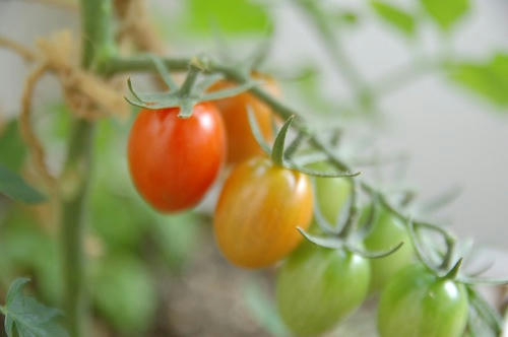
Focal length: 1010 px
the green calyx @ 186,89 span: 1.4 in.
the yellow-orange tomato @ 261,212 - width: 1.0 in.
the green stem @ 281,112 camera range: 11.5 in.
